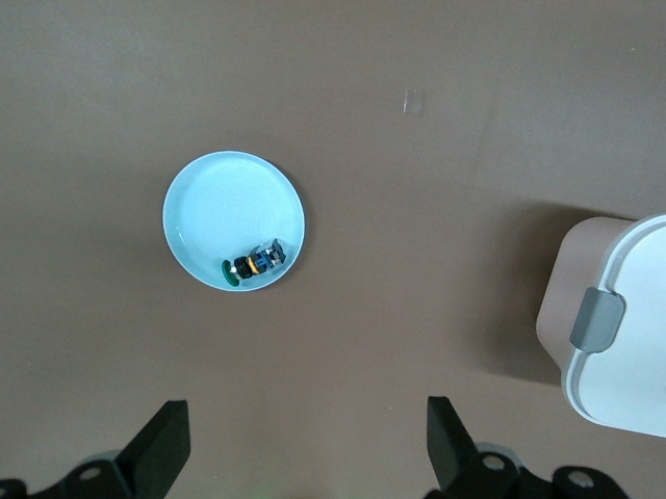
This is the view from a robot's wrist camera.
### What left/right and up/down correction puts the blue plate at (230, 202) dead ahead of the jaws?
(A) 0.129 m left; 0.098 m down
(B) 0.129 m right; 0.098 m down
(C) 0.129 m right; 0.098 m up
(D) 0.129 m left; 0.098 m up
(D)

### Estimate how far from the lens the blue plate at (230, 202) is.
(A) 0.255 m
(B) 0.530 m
(B)

